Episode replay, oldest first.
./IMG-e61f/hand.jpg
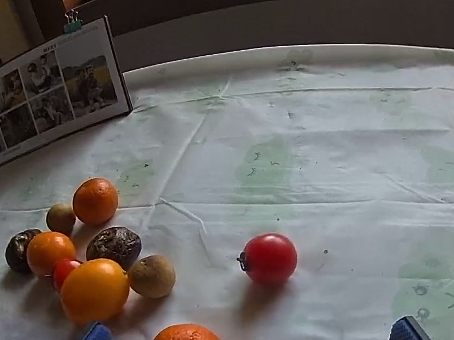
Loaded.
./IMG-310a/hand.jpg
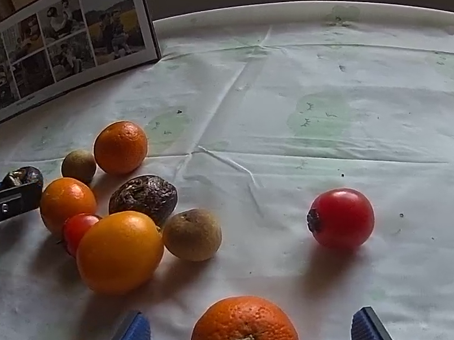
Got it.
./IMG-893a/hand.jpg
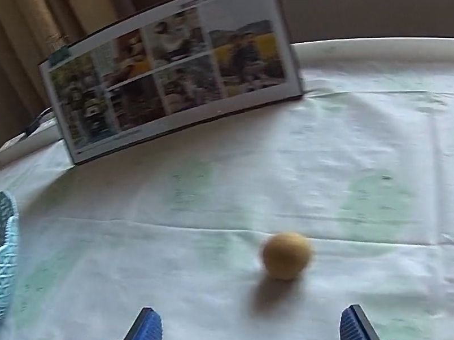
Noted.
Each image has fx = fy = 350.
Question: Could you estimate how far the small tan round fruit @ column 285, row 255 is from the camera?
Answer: Estimated at 0.181 m.

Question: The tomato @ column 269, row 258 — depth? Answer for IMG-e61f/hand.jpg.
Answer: I'd say 0.178 m.

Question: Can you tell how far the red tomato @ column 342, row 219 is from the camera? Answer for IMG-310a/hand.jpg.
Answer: About 0.142 m from the camera.

